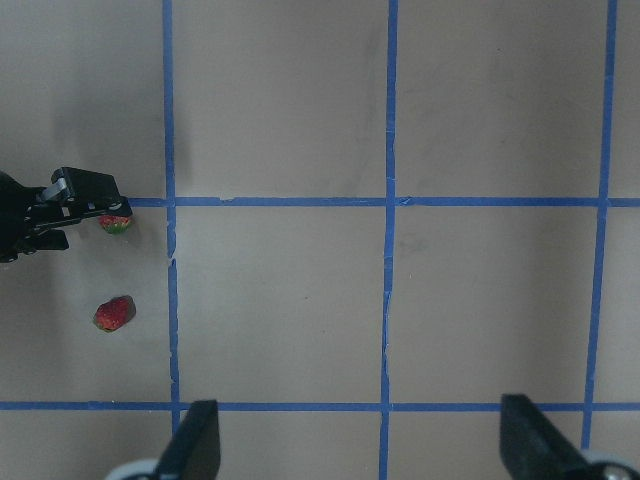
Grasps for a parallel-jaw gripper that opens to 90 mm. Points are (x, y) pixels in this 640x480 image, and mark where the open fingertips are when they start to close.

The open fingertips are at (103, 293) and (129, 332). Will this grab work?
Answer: Yes

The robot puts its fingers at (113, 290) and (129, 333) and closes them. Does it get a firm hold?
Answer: Yes

